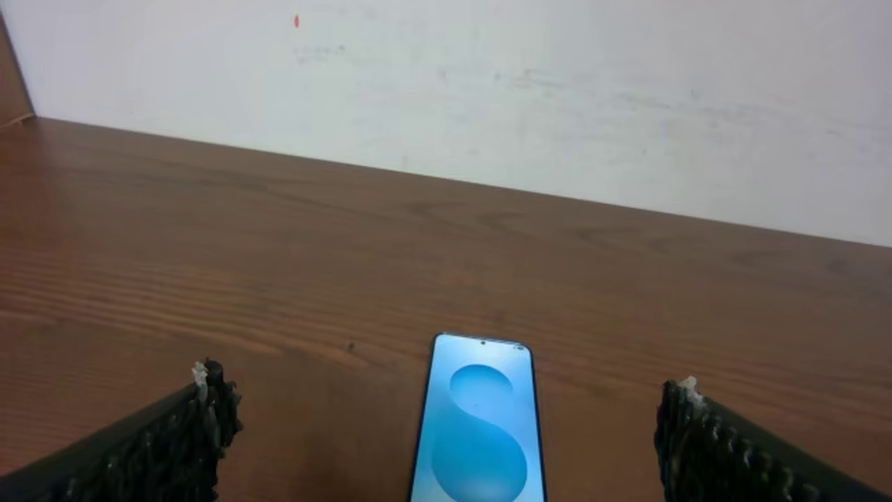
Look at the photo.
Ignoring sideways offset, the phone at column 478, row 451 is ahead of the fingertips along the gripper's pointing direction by 11.5 cm.
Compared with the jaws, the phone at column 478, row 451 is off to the right.
